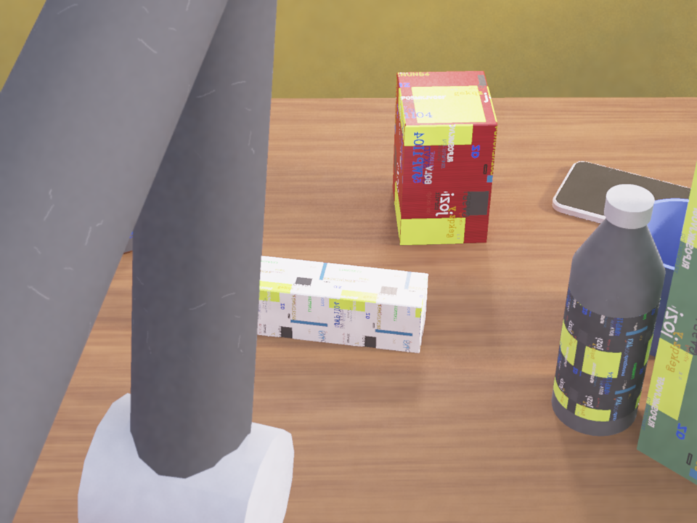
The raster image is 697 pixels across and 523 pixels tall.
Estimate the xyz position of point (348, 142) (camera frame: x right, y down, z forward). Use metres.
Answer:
(0.000, -0.109, 1.218)

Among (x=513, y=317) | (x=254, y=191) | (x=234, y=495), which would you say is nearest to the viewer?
(x=254, y=191)

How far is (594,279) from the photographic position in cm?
85.6

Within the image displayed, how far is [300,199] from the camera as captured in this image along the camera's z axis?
3.767 feet

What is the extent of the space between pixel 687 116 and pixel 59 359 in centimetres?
94.7

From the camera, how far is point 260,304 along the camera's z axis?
39.01 inches

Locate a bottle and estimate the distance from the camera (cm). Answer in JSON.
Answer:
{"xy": [609, 318], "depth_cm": 86.4}

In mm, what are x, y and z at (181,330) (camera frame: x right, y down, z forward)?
(-77, 31, 607)

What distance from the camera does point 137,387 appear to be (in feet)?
2.084

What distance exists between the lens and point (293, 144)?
1.215 metres

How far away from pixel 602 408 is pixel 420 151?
0.839 ft

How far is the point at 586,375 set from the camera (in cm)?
90.1

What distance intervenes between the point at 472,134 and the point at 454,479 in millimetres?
282

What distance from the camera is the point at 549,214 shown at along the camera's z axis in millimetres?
1134

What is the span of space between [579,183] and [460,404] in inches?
11.47

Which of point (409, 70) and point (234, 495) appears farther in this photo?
point (409, 70)

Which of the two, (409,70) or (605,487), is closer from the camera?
(605,487)

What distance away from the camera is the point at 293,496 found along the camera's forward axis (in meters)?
0.886
